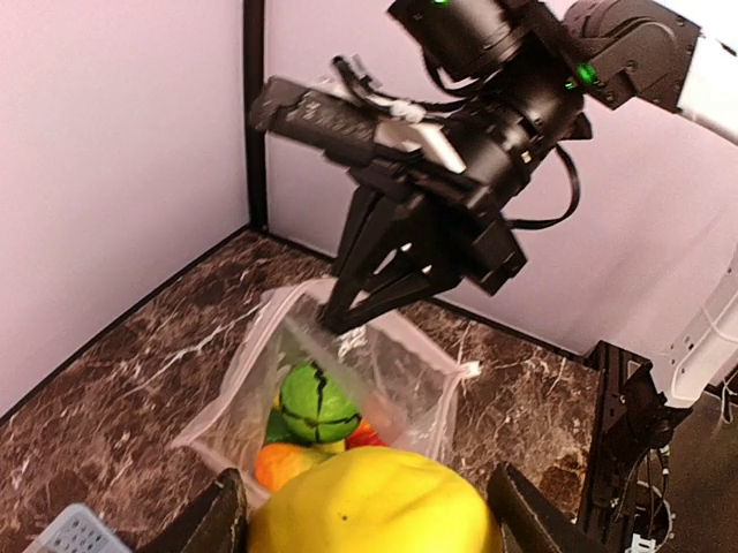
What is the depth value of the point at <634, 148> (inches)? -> Roughly 17.1 in
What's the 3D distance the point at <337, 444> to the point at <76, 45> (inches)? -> Roughly 22.0 in
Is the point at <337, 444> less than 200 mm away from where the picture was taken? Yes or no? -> No
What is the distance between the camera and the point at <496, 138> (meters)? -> Roughly 0.188 m
